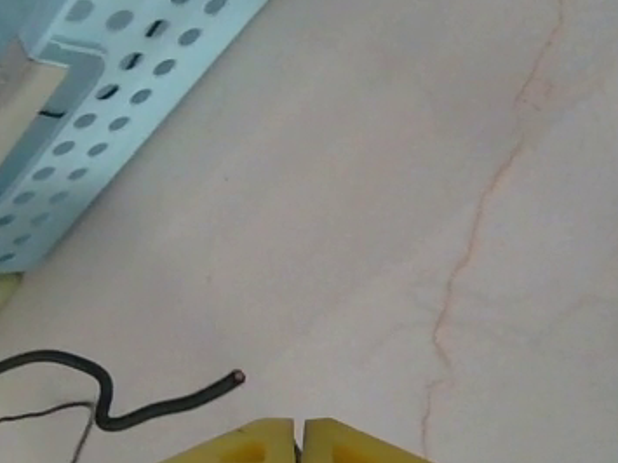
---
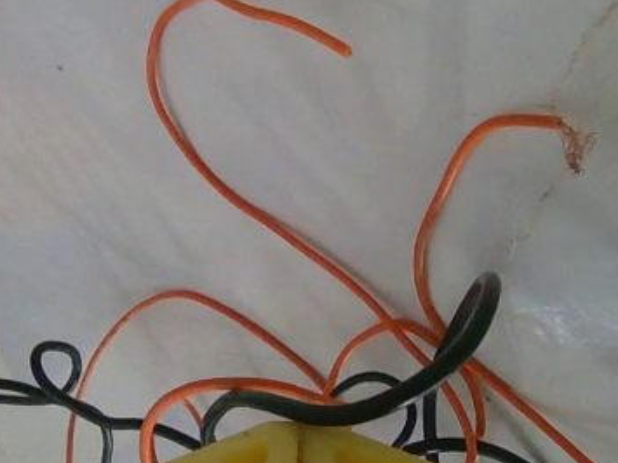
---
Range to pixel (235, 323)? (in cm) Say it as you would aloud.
Eighteen centimetres
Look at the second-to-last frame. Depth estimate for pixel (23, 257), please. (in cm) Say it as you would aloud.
Twenty-nine centimetres
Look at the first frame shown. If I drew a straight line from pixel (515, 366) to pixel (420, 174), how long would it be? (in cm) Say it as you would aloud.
Six centimetres
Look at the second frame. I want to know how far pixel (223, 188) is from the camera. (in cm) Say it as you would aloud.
Sixteen centimetres
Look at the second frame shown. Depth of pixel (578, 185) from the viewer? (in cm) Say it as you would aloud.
Ten centimetres
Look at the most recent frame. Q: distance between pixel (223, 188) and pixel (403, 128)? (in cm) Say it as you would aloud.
Five centimetres
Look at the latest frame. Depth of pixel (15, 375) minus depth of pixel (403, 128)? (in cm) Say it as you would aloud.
Nineteen centimetres
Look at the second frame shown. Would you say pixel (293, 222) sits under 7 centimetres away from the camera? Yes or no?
No
